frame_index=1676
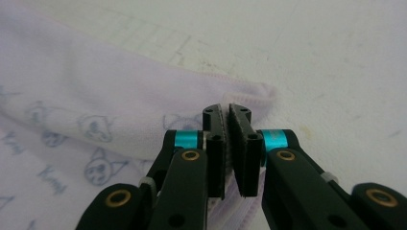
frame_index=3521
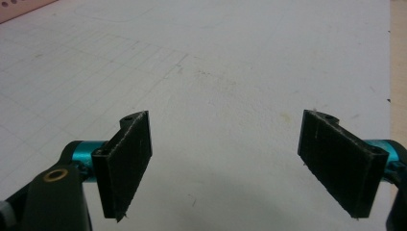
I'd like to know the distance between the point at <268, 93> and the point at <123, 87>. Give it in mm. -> About 144 mm.
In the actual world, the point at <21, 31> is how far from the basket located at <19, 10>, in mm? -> About 79 mm.
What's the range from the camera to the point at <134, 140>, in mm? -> About 83 mm.
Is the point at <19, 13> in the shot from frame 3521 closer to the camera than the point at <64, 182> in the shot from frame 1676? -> No.
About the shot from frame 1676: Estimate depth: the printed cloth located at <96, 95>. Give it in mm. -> About 175 mm.
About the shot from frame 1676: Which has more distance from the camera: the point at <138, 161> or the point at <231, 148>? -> The point at <138, 161>.
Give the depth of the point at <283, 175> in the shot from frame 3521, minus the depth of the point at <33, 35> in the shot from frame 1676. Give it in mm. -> -81 mm.
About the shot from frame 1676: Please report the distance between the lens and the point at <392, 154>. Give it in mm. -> About 128 mm.
